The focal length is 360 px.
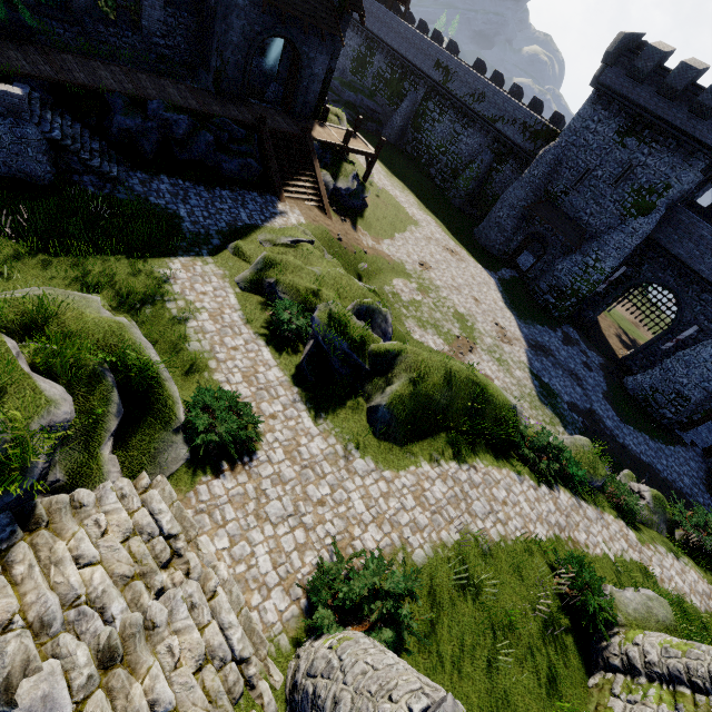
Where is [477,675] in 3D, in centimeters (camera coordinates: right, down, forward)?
(272, 713, 794)

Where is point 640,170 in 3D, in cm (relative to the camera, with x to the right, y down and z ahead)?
(2108, -1374, 2641)

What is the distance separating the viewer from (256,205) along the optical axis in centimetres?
1822

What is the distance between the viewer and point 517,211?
32.8m

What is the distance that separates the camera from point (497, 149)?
36688mm

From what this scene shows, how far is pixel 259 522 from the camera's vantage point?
818 centimetres

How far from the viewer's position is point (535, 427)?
61.9ft

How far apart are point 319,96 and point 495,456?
27.0 meters

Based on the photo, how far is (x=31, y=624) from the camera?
15.4 ft

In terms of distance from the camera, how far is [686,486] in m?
23.3

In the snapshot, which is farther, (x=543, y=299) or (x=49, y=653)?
(x=543, y=299)

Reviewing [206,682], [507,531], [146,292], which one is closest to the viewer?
[206,682]

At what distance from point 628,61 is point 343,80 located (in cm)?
3143

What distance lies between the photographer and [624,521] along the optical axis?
1494cm

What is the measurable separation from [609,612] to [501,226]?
3173 centimetres

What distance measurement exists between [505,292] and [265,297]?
23.7m

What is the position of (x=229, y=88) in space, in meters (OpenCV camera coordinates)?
(-7.03, -14.90, 19.83)

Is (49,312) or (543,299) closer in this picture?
(49,312)

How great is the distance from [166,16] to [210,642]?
2662 centimetres

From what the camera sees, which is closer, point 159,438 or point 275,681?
point 275,681

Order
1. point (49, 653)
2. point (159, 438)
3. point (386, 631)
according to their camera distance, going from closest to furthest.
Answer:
1. point (49, 653)
2. point (386, 631)
3. point (159, 438)

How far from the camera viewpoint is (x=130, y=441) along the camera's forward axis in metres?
7.43

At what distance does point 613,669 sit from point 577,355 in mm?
24280
